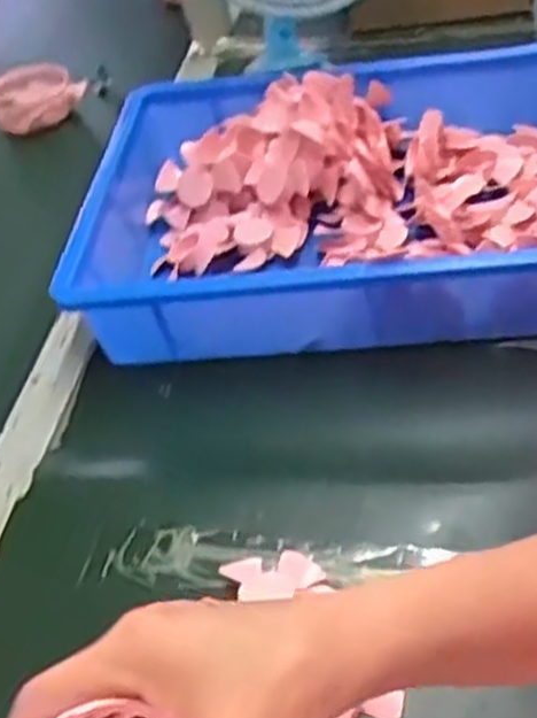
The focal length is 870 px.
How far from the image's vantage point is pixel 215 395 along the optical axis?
618mm

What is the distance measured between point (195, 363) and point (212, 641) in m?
0.377

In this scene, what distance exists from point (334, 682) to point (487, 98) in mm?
627

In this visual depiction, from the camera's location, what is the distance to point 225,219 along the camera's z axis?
2.305 feet

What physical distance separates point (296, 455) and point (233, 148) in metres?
0.288

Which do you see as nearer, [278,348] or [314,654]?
[314,654]

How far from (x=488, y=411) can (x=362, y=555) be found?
0.136 meters

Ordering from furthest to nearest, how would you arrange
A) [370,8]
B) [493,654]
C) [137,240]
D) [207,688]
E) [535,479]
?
[370,8], [137,240], [535,479], [493,654], [207,688]

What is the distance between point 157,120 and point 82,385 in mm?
244

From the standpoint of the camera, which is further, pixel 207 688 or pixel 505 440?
pixel 505 440

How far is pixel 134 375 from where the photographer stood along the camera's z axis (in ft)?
2.151

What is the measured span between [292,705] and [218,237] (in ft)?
1.567

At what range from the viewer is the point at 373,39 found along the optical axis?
958mm

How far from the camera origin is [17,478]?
58.8 centimetres

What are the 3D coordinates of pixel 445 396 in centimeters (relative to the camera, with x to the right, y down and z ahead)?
(11.9, 2.5, 57.6)

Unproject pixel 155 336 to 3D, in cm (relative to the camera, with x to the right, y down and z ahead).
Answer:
(-7.7, -1.4, 62.7)

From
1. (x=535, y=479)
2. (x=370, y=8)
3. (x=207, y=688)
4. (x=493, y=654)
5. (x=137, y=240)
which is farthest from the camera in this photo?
(x=370, y=8)

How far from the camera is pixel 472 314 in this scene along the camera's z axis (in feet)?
1.918

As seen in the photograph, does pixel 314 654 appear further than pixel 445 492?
No

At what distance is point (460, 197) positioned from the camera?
68.1 cm

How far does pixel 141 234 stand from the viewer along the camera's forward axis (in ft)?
2.433

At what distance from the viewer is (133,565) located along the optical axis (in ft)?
1.717

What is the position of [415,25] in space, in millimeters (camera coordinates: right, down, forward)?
(155, -341, 939)
